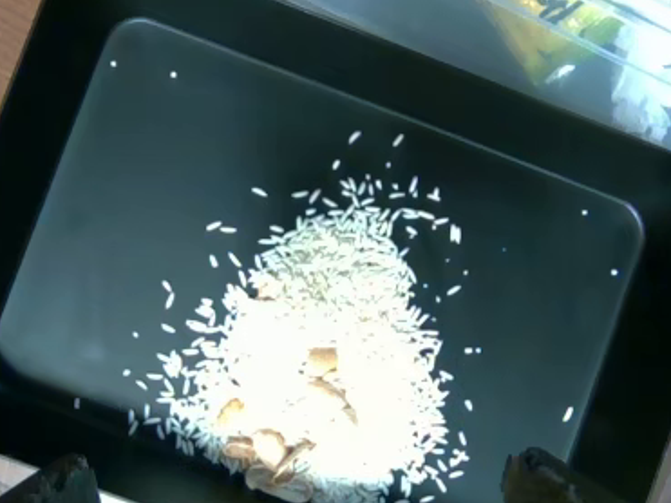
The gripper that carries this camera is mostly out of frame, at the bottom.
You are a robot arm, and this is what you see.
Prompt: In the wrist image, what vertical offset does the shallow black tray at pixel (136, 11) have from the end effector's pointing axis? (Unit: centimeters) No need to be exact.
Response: Up by 6 centimetres

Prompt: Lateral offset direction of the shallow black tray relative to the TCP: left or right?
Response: Left

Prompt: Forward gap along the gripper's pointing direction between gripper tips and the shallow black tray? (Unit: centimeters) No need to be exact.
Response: 19 centimetres

